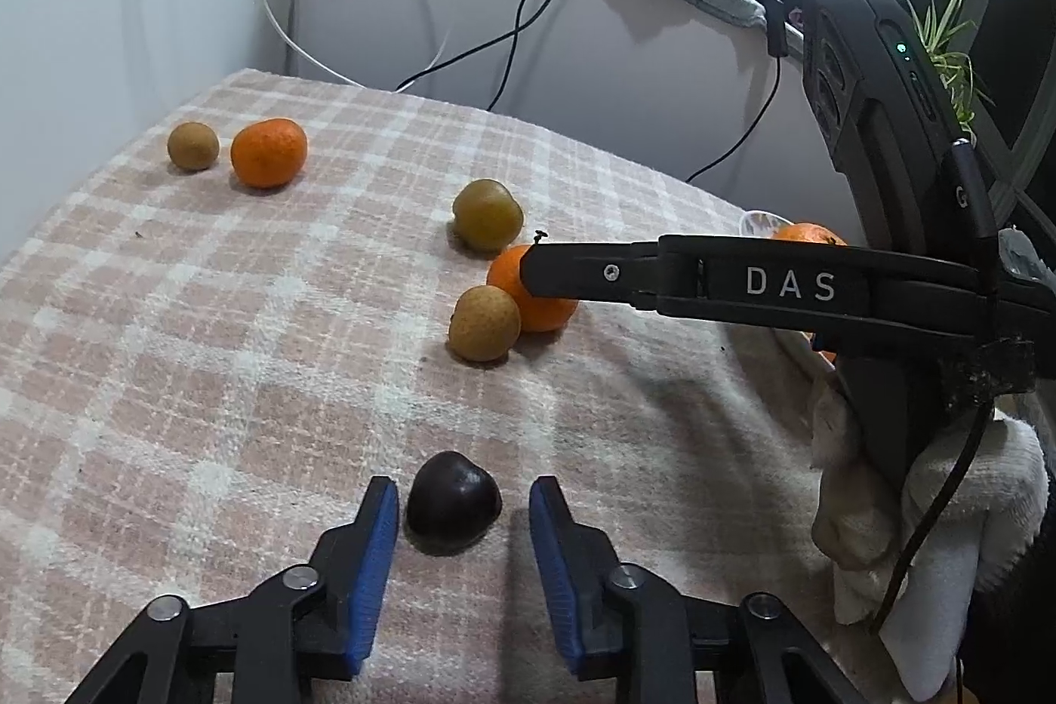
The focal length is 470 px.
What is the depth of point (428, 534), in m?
0.115
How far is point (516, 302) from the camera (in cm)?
16.7
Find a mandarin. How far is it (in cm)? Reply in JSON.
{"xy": [268, 152], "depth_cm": 18.8}
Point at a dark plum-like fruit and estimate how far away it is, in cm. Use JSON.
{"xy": [453, 501], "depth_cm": 11.3}
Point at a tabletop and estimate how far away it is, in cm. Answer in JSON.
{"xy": [187, 352], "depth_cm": 13.6}
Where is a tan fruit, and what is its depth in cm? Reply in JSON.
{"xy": [483, 324], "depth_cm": 15.4}
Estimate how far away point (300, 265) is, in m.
0.174
